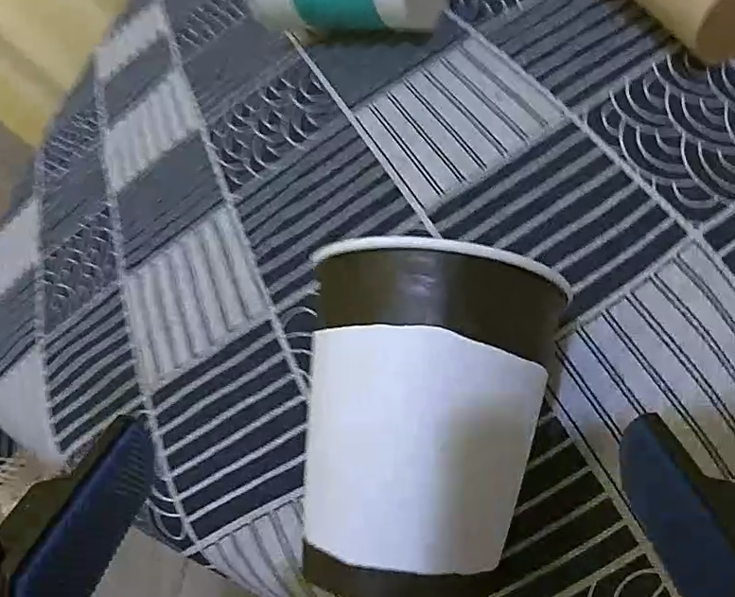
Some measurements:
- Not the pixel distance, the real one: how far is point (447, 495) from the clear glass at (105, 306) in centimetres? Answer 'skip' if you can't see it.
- skip
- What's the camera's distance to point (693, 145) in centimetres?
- 19.3 centimetres
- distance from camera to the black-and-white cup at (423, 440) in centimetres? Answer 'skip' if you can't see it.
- 13.5 centimetres
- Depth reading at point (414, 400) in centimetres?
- 13.7 centimetres
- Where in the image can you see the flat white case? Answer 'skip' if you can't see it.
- skip
